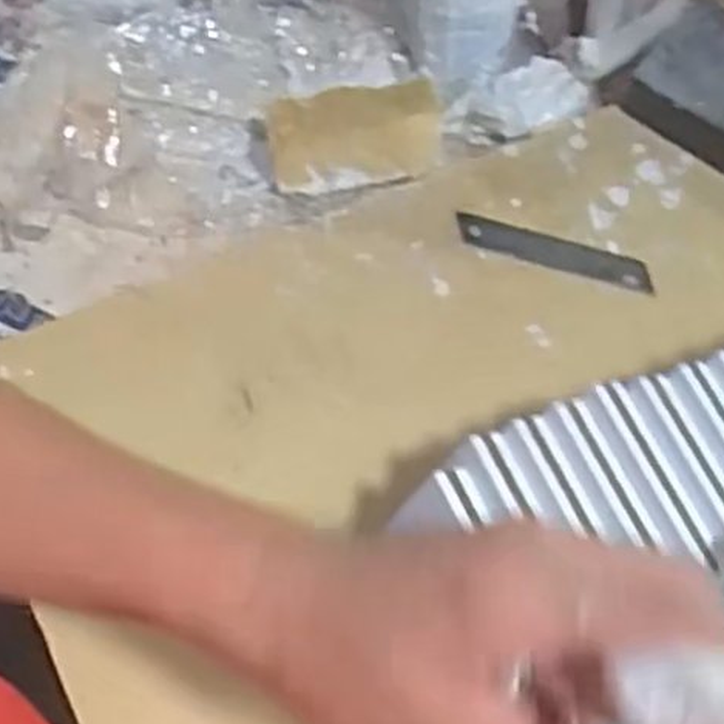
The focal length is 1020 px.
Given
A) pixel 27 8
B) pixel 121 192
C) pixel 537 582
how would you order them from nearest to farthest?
1. pixel 537 582
2. pixel 121 192
3. pixel 27 8

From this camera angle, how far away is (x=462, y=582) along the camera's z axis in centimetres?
25.8

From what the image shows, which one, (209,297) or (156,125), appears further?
(156,125)

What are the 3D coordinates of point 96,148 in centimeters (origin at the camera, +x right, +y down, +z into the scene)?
(-13.2, -10.4, 56.5)

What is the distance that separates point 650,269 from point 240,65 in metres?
0.25

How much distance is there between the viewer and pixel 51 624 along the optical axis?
0.42 meters

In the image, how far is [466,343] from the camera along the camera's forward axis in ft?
1.58

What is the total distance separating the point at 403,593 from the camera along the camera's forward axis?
0.26 m

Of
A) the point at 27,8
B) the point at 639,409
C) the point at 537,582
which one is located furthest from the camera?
the point at 27,8

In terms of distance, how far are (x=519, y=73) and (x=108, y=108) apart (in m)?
0.21

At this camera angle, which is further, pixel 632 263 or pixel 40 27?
pixel 40 27

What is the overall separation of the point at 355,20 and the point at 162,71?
10.8 cm

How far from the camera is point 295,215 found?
0.53 m

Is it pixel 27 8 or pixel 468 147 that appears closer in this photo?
pixel 468 147

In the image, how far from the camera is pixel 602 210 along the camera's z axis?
0.51 meters

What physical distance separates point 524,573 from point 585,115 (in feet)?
1.15

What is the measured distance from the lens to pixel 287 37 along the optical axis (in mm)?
600

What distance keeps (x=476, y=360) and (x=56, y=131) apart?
24.8 cm

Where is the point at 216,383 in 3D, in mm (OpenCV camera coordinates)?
(-64, 11, 476)

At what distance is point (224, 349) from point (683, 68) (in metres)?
0.27

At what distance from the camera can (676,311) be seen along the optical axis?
49.5cm

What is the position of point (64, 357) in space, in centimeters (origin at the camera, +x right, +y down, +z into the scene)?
(-13.2, 0.0, 48.4)

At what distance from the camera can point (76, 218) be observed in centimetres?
54.3
